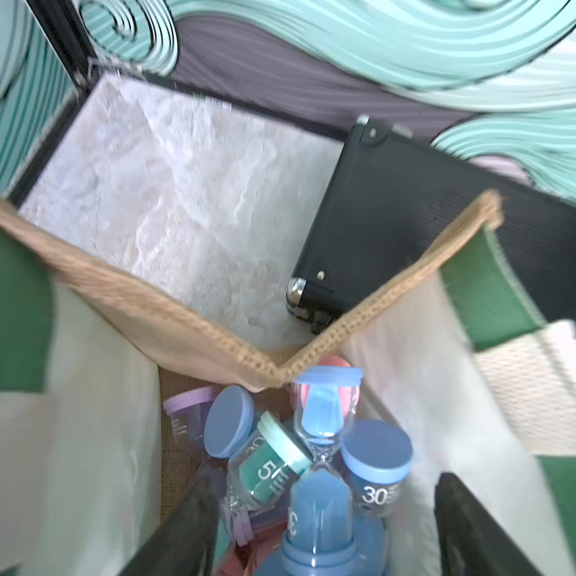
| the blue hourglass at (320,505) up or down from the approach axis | down |
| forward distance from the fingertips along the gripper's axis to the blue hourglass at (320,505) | 0.05 metres |
